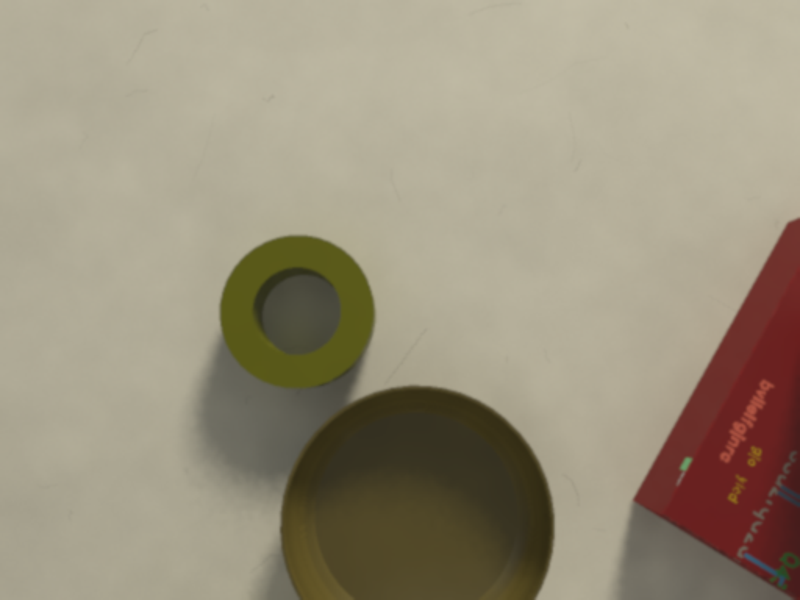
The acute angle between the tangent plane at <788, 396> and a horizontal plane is 0 degrees.
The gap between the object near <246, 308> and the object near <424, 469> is 1 cm.
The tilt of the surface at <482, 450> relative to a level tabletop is 2 degrees.
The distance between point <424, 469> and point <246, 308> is 9 cm.
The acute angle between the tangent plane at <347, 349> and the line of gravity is 90 degrees.
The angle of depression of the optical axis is 83 degrees.
